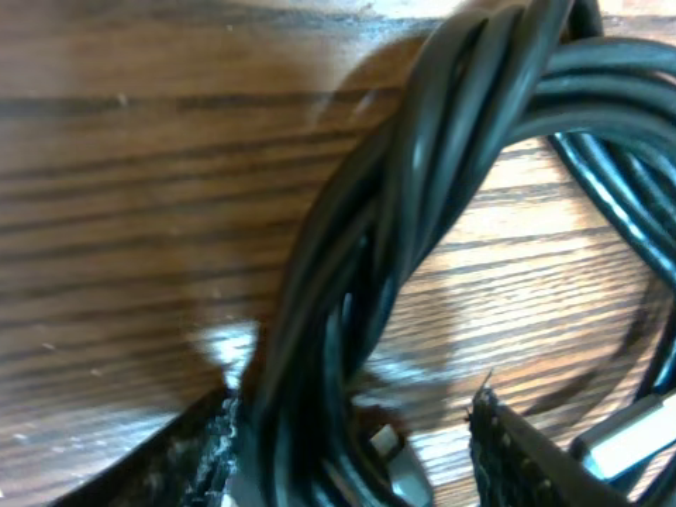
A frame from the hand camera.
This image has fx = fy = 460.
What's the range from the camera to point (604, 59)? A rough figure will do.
0.07 m.
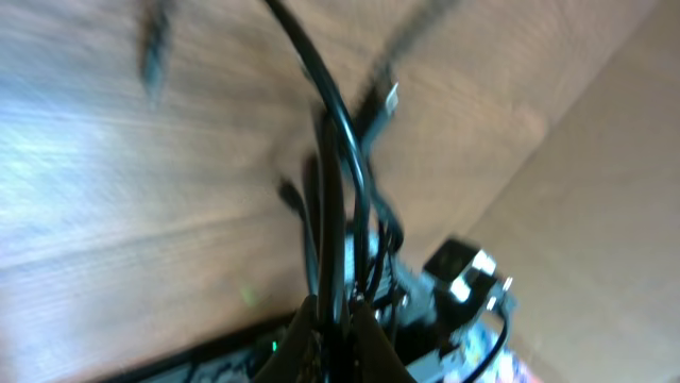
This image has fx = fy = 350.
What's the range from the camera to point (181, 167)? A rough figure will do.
0.23 m.
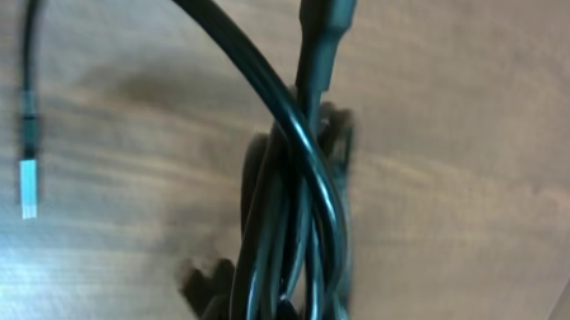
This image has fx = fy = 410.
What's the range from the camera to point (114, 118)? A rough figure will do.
0.20 m.
